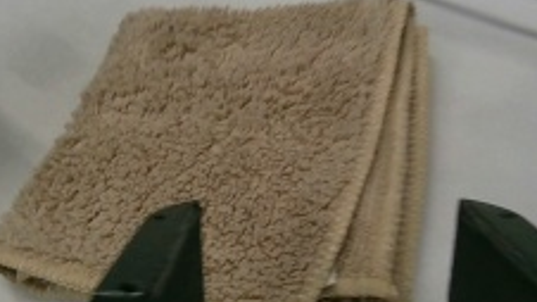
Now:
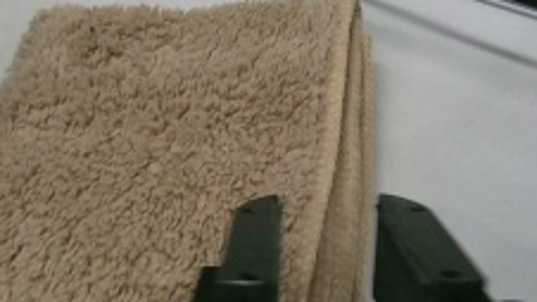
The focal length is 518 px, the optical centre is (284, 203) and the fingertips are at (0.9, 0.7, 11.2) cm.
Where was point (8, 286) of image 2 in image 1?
[81, 240]
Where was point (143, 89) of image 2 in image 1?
[212, 81]
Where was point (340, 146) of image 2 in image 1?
[382, 136]
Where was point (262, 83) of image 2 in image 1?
[317, 81]
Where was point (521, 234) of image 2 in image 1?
out of view
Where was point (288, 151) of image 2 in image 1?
[334, 142]
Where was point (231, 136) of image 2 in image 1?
[286, 126]
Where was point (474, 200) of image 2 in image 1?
[527, 171]
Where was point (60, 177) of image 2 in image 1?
[135, 156]
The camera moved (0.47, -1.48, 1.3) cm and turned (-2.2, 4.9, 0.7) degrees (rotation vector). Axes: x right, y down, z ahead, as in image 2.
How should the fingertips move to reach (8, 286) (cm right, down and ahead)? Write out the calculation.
Match in image 1: (81, 240)
Lens distortion: small
Corrected for the turn = (81, 240) rotated by (2.2, -4.9, -0.7) degrees = (29, 224)
Disparity in y = 224 − 286 = -62 px
Pixels from centre = 224 − 203 = 21 px
Depth = (focal length × move down − pixels from centre × move ahead) ÷ disparity = (518 × (-1.48) − 21 × 1.3) ÷ (-62) = (-766.64 − 27.3) ÷ (-62) = -793.94 ÷ (-62) = 12.8 cm
Right of the camera = (x − centre x) × depth ÷ focal length = (8 − 284) × 12.8 ÷ 518 = -6.8 cm
Down from the camera = (y − centre y) × depth ÷ focal length = (286 − 203) × 12.8 ÷ 518 = 2.1 cm
From the fingertips = (right, down, depth) − fingertips = (-6.8, 2.1, 12.8) − (0.9, 0.7, 11.2) = (-7.7, 1.4, 1.6) cm
Between the fingers? no
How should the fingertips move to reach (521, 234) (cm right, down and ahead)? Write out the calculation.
Match in image 1: out of view, so can't triangulate
Depth ≈ 13.9 cm
Right of the camera = (x − centre x) × depth ÷ focal length = (521 − 284) × 13.9 ÷ 518 = 6.4 cm
Down from the camera = (y − centre y) × depth ÷ focal length = (234 − 203) × 13.9 ÷ 518 = 0.8 cm
From the fingertips = (right, down, depth) − fingertips = (6.4, 0.8, 13.9) − (0.9, 0.7, 11.2) = (5.5, 0.1, 2.7) cm
Between the fingers? no
